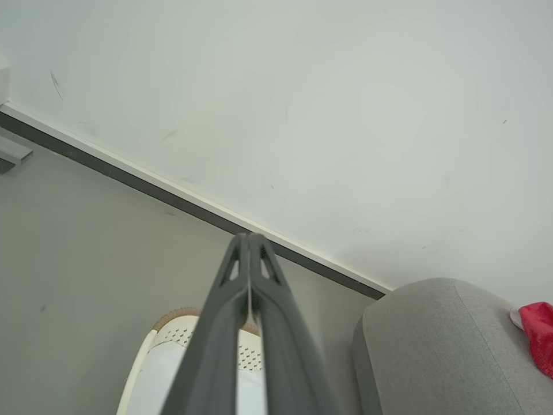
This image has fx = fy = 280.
Query: Figure out whether the surface at (438, 110) or the seat located at (438, 340) is nearer the camera.
Result: the seat located at (438, 340)
Query: Looking at this photo, what's the depth of the surface at (487, 33), in inches? No need to be exact. Write numbers in words.
Result: twenty-two inches
Query: Please report the distance between the lens and the surface at (29, 290). Give it in inches. No need to be exact. Write numbers in words.
Result: seventeen inches
Query: what is distance of the surface at (66, 180) to the camera
Give it in inches. No need to be exact. Write numbers in words.
Result: twenty-four inches
